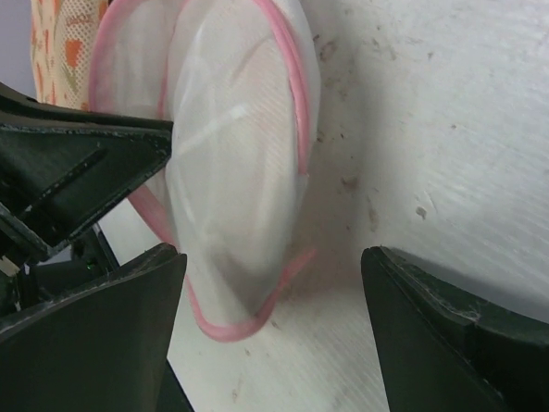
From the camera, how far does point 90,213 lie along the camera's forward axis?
0.20 meters

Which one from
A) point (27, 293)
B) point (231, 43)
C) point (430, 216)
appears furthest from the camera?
point (27, 293)

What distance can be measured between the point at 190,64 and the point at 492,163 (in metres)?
0.13

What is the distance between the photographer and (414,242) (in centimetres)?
13.9

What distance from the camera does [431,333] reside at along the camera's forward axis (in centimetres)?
8.6

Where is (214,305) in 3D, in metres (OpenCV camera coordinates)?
(-0.024, 0.040, 0.164)

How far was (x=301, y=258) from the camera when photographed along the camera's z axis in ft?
0.61

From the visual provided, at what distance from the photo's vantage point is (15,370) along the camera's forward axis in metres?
0.06

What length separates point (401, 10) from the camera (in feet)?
0.44

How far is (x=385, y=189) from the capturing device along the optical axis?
0.480ft

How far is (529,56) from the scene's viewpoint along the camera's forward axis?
4.18 inches

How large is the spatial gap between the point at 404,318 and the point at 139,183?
0.14 meters

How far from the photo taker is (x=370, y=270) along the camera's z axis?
13.9 cm

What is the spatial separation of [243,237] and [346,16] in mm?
94

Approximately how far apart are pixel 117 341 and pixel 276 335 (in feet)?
0.41

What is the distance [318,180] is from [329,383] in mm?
90

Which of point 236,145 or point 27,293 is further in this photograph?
point 27,293

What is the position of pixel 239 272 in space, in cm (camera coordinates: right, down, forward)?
(-1.3, 2.5, 15.0)

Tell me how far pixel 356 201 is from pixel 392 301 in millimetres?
52

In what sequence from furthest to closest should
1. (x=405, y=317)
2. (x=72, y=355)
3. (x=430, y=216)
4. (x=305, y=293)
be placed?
(x=305, y=293)
(x=430, y=216)
(x=405, y=317)
(x=72, y=355)

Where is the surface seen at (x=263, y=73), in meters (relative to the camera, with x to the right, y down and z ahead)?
(-0.004, -0.046, 0.139)

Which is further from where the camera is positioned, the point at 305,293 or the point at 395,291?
the point at 305,293

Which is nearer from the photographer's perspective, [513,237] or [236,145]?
[513,237]
